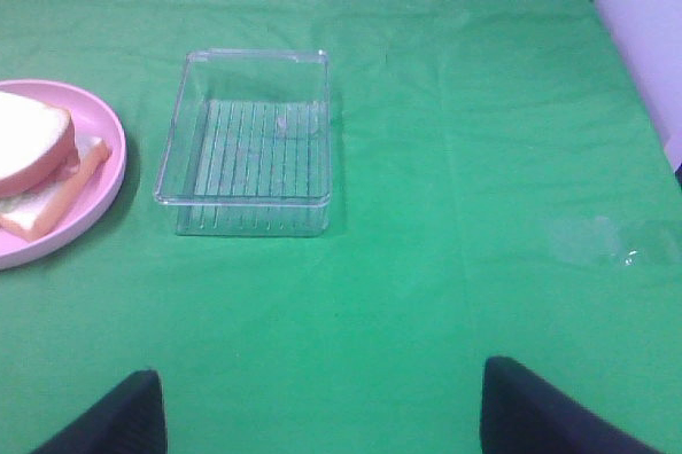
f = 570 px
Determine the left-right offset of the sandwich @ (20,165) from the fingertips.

Left: 0.216 metres

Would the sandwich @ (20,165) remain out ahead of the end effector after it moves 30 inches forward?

No

